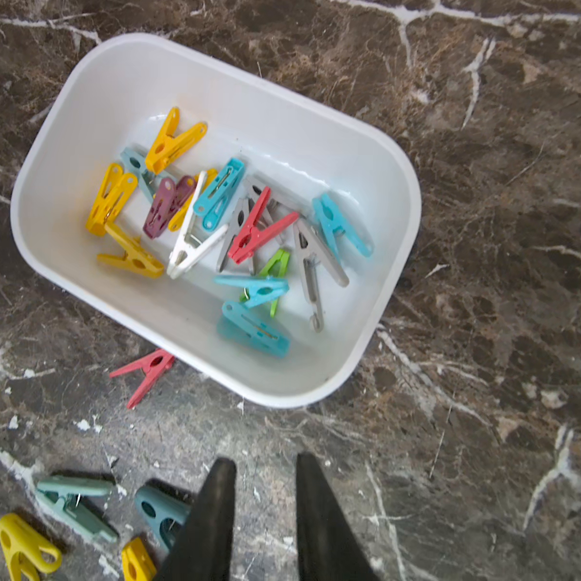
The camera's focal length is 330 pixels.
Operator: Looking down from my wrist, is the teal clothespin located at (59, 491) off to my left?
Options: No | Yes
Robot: Yes
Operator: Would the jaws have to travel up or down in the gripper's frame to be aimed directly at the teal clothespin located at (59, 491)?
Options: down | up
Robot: down
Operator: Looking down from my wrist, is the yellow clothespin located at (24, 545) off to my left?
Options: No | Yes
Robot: Yes
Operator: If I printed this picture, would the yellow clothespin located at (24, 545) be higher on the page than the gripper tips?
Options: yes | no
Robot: no
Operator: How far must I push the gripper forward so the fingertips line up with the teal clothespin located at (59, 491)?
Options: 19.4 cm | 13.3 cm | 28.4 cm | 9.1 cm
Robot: 9.1 cm
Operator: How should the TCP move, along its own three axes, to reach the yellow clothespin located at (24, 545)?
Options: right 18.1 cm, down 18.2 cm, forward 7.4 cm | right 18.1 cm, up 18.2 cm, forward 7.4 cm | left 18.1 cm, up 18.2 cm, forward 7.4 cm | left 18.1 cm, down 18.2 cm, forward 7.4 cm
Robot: left 18.1 cm, down 18.2 cm, forward 7.4 cm
